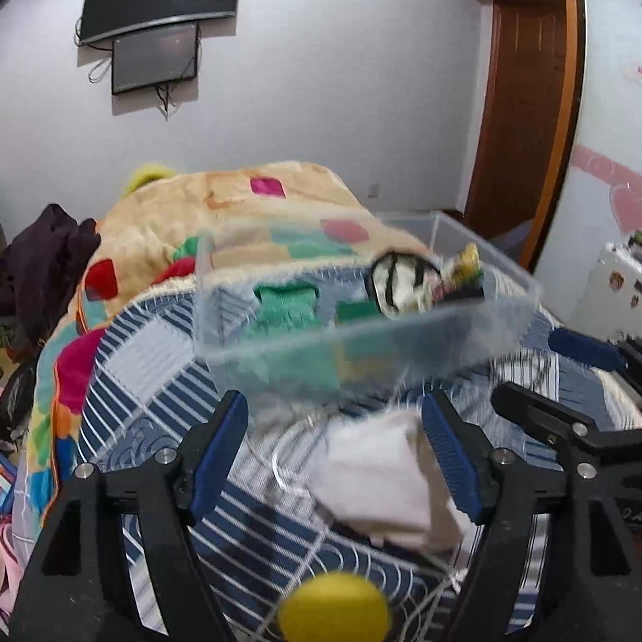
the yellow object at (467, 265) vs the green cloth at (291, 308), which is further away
the green cloth
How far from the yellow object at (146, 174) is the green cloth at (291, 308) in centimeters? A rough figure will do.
roughly 136 cm
